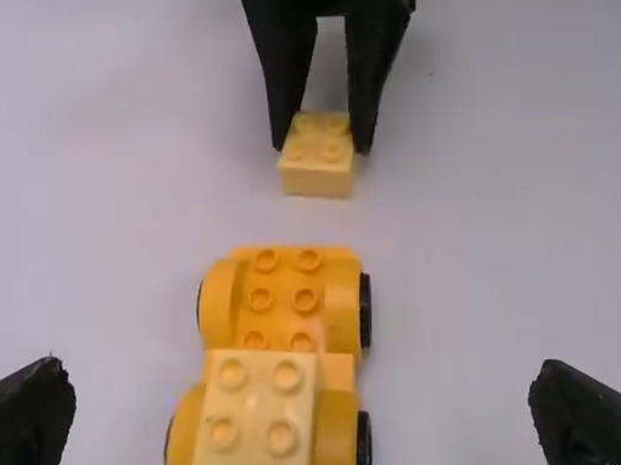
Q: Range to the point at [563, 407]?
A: 8.7 cm.
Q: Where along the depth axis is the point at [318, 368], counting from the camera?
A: 14.4 cm.
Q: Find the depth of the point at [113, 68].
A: 29.6 cm.
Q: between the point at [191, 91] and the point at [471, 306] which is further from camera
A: The point at [191, 91].
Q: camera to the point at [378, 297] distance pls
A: 18.9 cm.
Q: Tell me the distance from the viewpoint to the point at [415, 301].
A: 18.6 cm.
